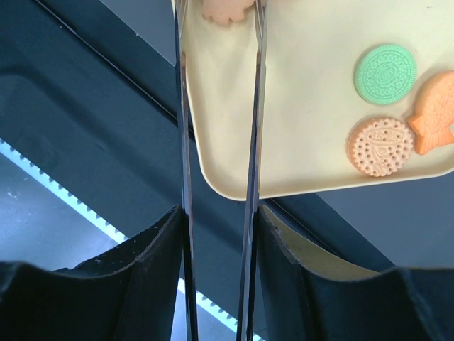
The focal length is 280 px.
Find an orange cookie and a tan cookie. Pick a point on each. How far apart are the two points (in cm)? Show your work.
Orange cookie: pixel (380, 143), depth ≈ 21.9 cm
Tan cookie: pixel (223, 11), depth ≈ 20.1 cm
Gap across the image ≈ 15.7 cm
Depth gap = 21.9 − 20.1 = 1.8 cm
Total distance = √(gap across the image² + depth gap²) = √(15.7² + 1.8²) = 15.8 cm
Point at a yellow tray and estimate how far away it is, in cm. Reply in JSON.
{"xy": [319, 38], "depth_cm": 21.3}
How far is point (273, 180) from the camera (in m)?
0.244
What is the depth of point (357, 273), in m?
0.062
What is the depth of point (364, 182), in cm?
22.9
